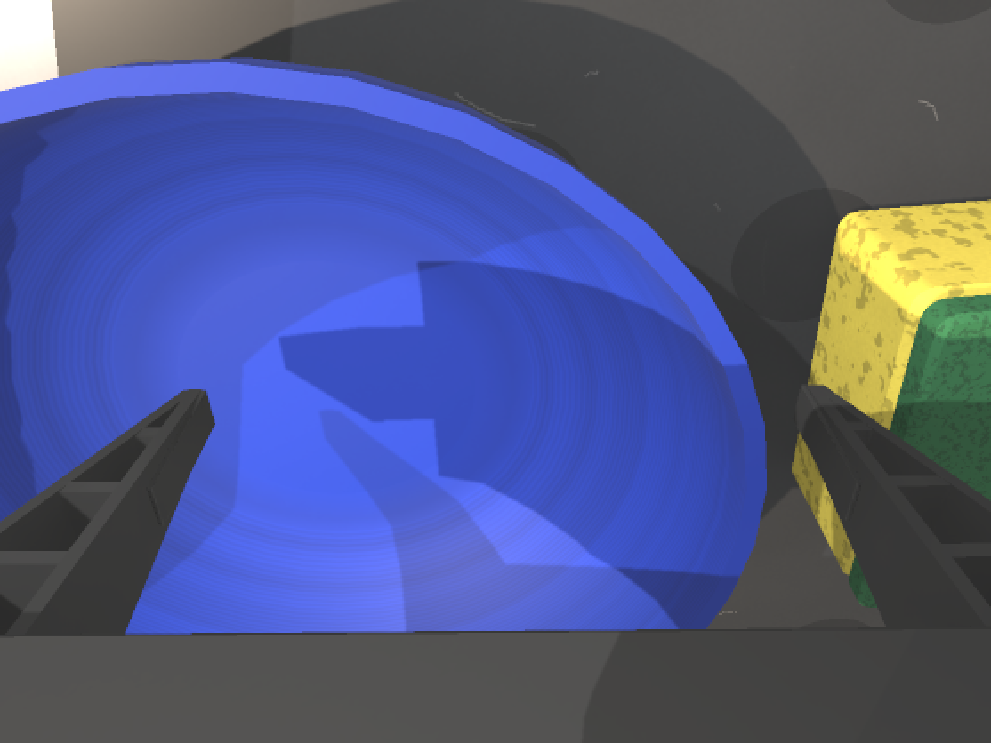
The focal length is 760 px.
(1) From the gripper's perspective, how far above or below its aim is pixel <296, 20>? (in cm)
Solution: Up by 6cm
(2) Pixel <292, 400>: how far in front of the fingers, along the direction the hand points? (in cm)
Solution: 2cm
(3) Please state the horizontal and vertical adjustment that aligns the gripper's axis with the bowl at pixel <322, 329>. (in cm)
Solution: Left by 3cm, then up by 0cm
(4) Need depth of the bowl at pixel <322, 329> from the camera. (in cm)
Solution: 14cm
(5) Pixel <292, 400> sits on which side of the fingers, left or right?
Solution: Left
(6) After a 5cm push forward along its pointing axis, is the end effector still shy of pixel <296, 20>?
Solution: No
